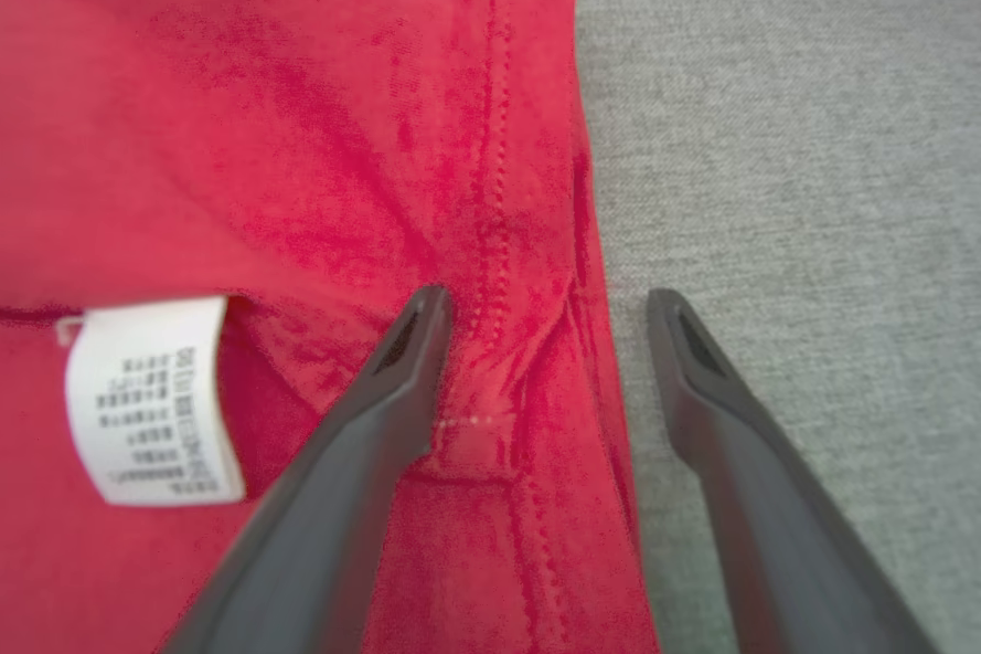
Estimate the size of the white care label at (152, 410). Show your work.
Real size ≈ 3.1 cm
Edge pixels: (142, 304), (161, 506)
Apparent size = √((161 - 142)² + (506 - 304)²) = 203 px
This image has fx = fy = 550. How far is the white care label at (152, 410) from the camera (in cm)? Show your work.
Depth = focal length × real size / apparent size = 550 × 3.1 / 203 = 8.4 cm
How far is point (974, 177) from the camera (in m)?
0.111
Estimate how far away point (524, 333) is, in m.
0.092
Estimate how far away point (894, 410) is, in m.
0.091
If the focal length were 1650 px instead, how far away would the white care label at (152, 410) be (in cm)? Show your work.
Depth = focal length × real size / apparent size = 1650 × 3.1 / 203 = 25.2 cm
